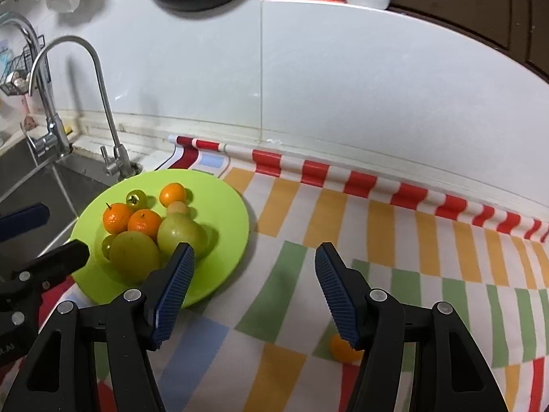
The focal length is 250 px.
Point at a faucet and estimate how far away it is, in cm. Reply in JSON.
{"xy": [119, 166], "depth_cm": 36.9}
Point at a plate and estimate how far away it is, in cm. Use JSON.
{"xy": [216, 205], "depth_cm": 29.4}
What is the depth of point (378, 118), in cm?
27.6
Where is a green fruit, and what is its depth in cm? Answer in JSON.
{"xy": [135, 256], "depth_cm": 19.1}
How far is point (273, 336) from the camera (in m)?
0.178
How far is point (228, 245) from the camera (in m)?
0.242
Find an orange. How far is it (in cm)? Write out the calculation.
Pixel: (172, 193)
Edges: (159, 198), (185, 190)
Size in the image = sqrt((185 - 159)^2 + (198 - 190)^2) = 27 px
Real size: about 3.4 cm
Distance = focal length * real size / size in the image = 250 * 3.4 / 27 = 31.5 cm
